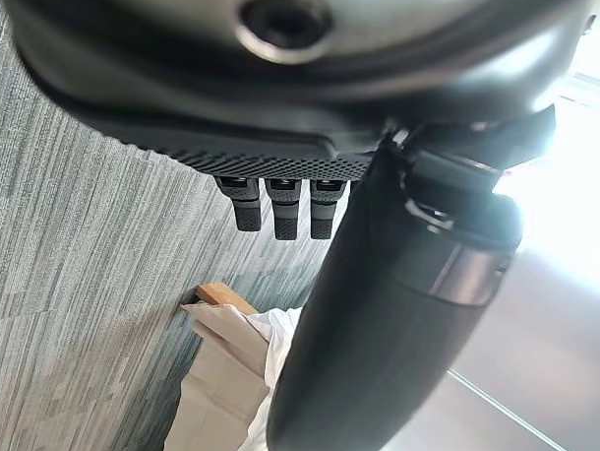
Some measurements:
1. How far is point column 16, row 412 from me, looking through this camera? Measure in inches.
about 35.3 inches
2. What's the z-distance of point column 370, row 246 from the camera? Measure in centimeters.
about 5.9 centimeters
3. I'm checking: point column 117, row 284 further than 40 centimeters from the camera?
yes
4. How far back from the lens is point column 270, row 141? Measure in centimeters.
about 6.4 centimeters
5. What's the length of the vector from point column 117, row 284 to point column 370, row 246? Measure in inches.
about 42.3 inches
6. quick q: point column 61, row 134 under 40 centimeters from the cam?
no
